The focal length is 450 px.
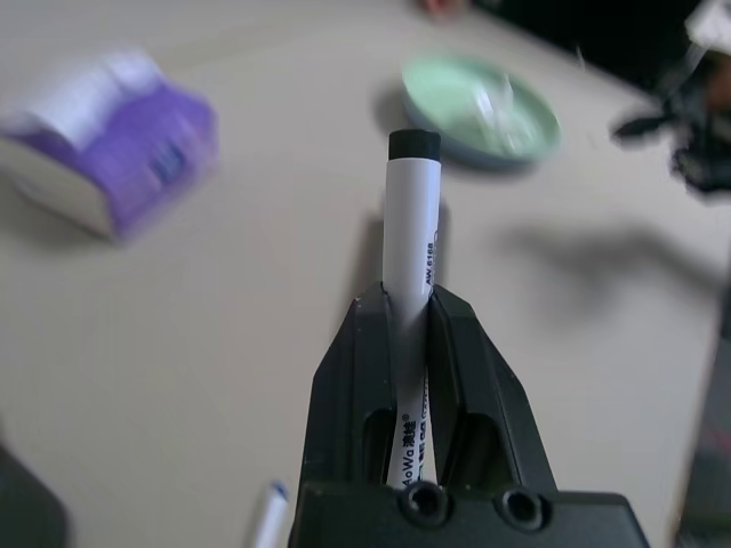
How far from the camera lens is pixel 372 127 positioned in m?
0.525

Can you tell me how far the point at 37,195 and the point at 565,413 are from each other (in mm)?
421

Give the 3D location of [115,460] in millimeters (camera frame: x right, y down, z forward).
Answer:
(-143, 106, 258)

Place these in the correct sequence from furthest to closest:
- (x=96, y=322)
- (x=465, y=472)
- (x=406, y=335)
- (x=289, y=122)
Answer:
(x=289, y=122) > (x=96, y=322) > (x=406, y=335) > (x=465, y=472)

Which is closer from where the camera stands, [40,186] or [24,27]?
[40,186]

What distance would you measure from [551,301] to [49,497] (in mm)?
389

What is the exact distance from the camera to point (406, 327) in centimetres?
12.0

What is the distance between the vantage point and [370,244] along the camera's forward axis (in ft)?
1.325

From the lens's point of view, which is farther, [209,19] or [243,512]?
[209,19]

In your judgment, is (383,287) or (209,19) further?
(209,19)

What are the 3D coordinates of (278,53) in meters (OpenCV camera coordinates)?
(-0.113, -0.296, 0.591)

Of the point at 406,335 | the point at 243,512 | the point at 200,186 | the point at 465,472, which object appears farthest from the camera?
the point at 200,186

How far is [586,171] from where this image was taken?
559 mm

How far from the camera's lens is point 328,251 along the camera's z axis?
0.388 m

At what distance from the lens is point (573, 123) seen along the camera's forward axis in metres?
0.632

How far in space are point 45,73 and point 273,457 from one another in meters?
0.457

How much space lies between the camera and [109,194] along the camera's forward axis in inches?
11.75

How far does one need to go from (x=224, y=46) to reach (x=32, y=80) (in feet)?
0.726

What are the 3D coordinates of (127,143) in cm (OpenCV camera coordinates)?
(-17.0, -9.7, 32.3)

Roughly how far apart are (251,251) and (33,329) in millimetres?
156

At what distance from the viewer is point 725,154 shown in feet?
1.203

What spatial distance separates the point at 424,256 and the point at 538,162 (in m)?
0.492

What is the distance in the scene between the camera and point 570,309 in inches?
15.96
